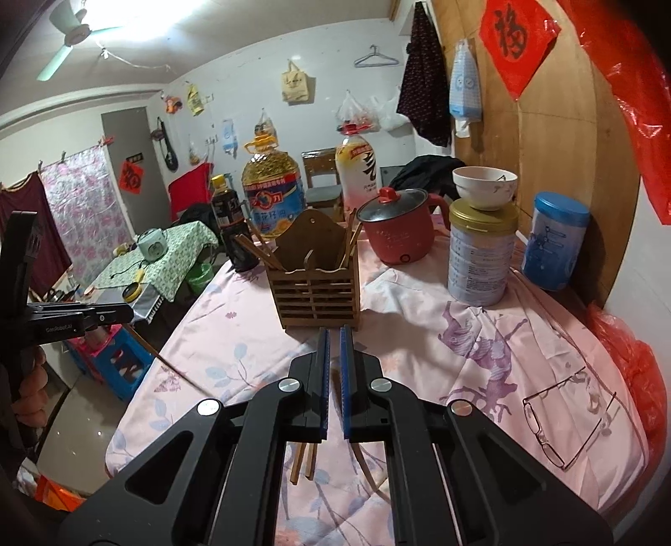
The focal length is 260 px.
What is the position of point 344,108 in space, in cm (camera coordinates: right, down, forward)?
(8.4, -156.2, 216.7)

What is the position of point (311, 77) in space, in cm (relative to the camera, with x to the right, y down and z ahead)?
(-24.2, -188.5, 203.8)

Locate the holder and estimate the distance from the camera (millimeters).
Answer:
[318,281], 408 millimeters

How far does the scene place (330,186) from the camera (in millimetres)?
2586

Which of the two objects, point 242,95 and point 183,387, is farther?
point 242,95

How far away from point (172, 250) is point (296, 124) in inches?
67.26

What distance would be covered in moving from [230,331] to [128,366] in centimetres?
168.5

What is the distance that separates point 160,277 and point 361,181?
1490mm

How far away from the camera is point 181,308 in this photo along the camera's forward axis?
1867 millimetres

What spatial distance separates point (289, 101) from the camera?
7.197 feet

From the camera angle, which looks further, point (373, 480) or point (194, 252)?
point (194, 252)

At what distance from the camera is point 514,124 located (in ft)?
1.76

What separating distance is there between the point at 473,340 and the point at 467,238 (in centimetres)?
16.7

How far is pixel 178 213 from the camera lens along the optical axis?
2.46m

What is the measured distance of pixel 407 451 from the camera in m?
0.05

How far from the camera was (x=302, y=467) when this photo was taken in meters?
0.25

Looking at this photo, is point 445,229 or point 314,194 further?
point 314,194

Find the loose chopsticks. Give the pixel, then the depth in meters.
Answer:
(296, 468), 0.244 meters

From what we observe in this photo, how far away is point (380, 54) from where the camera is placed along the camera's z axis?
6.009 feet
